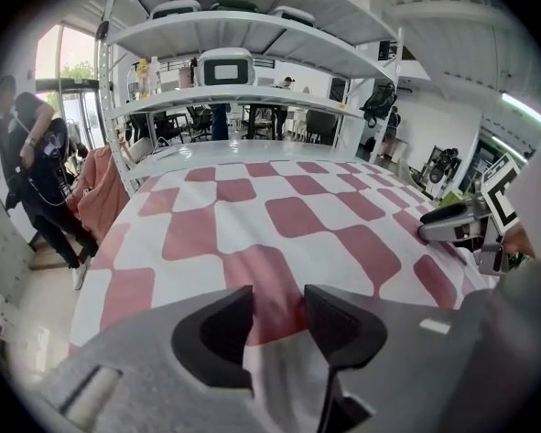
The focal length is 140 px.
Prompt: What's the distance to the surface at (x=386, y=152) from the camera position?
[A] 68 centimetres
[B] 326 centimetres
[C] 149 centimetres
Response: [B] 326 centimetres

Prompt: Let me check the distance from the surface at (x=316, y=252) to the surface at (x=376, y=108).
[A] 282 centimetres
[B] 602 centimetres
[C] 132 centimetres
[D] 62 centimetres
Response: [C] 132 centimetres

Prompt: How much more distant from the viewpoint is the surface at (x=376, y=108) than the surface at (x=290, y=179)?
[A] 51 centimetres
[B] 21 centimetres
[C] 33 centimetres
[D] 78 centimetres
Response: [A] 51 centimetres

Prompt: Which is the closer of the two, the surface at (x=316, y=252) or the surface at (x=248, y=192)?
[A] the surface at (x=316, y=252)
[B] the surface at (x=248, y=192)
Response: [A] the surface at (x=316, y=252)

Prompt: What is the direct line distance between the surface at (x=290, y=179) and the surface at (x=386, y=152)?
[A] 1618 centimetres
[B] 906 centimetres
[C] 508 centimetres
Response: [C] 508 centimetres

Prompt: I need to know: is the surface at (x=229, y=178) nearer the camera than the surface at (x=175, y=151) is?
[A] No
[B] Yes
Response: [B] Yes

